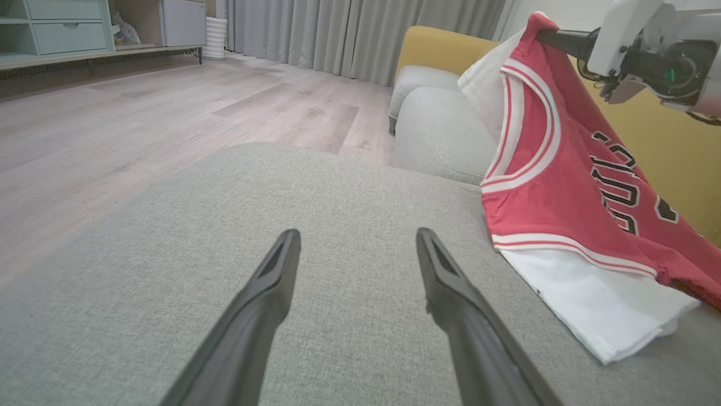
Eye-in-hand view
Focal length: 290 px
Does the spot at pixel (332,298) lie farther from the camera than the grey cushion near (334,239)? True or false? Answer: False
Which sits closer to the camera, the spot at pixel (304,85) or the spot at pixel (229,214), in this frame? Answer: The spot at pixel (229,214)
How far off is the spot at pixel (270,36) from whoever took this picture? Answer: Around 333 centimetres
Depth estimate for the jersey near (572,186), please. Answer: Around 29 centimetres
If you measured from the camera, how much farther would the spot at pixel (530,109) be than the spot at pixel (570,285)? Answer: Around 7 centimetres
